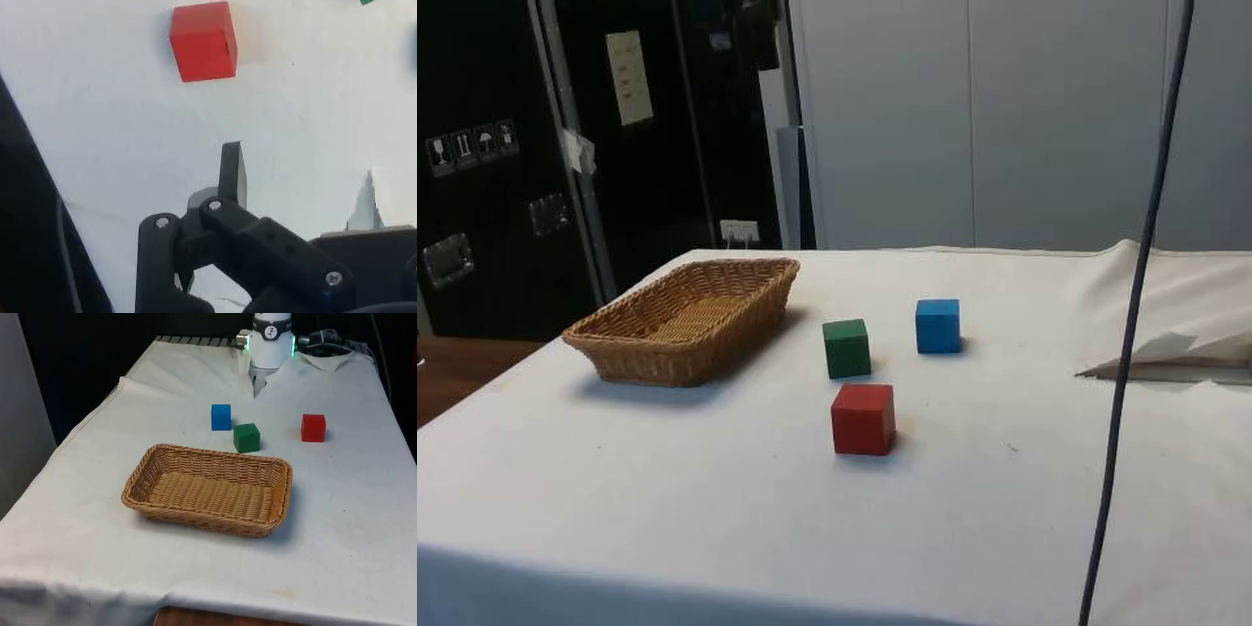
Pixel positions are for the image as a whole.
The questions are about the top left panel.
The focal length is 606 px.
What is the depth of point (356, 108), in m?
0.636
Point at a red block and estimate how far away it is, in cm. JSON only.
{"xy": [204, 40], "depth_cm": 53.0}
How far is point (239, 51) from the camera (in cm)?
59.2
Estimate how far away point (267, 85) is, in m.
0.619
